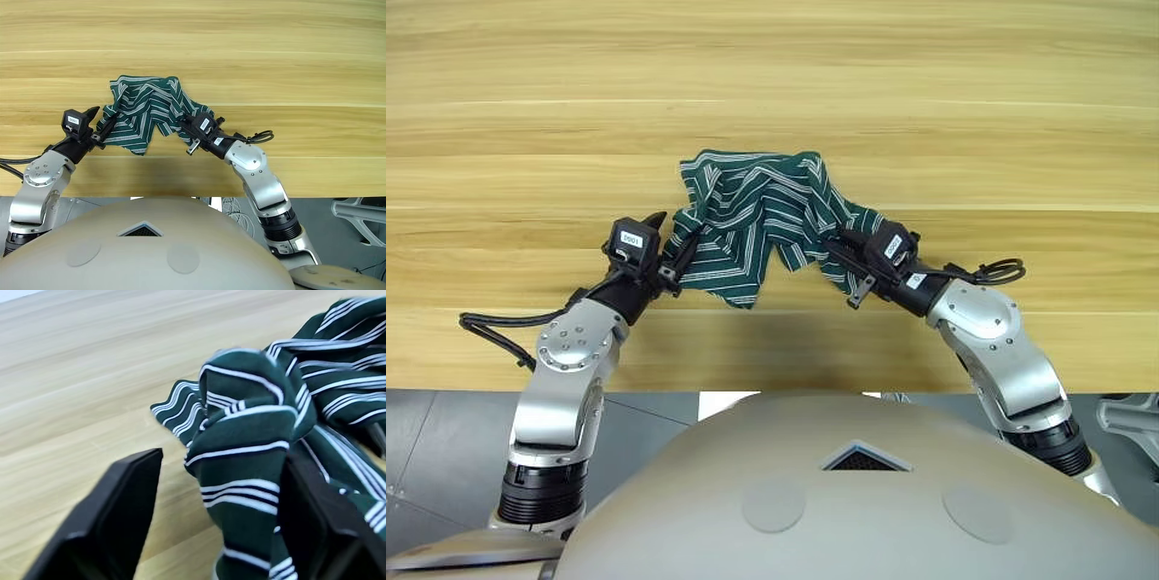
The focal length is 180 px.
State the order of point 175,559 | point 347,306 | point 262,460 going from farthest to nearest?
point 347,306
point 175,559
point 262,460

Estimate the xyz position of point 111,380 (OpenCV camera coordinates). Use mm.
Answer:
(-96, -71, 204)

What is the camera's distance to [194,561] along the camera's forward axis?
104 millimetres

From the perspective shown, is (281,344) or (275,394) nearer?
(275,394)

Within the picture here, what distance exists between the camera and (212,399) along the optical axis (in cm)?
9.2

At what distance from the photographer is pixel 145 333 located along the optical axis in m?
0.265

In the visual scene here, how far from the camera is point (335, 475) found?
123 millimetres

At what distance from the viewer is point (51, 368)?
22.4cm

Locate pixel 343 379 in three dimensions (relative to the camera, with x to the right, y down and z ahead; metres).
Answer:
(0.113, -0.051, 0.142)

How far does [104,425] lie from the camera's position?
6.55 inches

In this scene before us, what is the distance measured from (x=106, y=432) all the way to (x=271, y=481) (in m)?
0.146

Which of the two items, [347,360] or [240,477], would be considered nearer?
[240,477]

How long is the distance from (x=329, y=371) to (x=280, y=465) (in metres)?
0.131

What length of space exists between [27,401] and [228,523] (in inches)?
9.33

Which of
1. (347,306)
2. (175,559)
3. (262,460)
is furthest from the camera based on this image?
(347,306)

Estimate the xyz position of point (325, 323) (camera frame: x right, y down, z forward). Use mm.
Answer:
(111, -105, 158)

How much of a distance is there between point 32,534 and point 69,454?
60 millimetres

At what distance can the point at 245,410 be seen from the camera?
0.244 ft

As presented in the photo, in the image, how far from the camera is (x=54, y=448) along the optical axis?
0.501 feet

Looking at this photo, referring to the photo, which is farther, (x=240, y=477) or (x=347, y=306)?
(x=347, y=306)

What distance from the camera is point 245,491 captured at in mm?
67

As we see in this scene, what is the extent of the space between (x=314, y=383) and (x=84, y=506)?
6.76 inches
